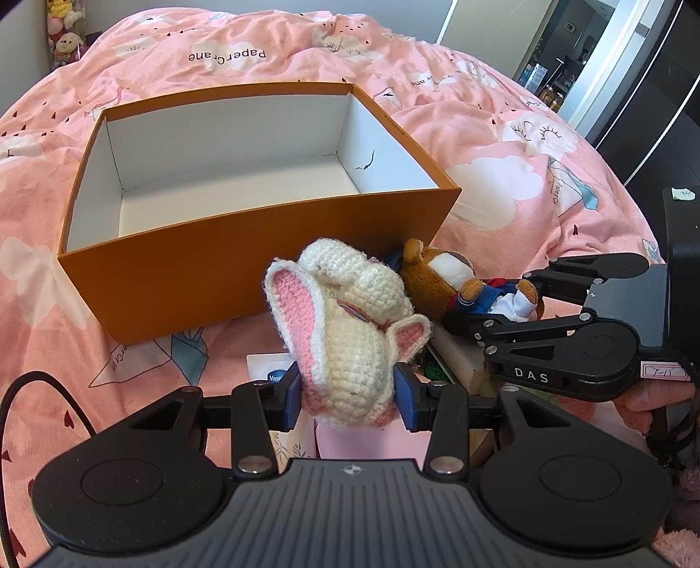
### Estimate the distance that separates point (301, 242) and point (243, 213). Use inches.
~2.0 inches.

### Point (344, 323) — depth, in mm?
~150 millimeters.

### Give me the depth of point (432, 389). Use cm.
~10.3 centimeters.

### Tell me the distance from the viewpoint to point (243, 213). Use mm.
~178 millimeters.

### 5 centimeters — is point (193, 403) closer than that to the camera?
No.

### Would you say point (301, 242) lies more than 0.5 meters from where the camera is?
No.

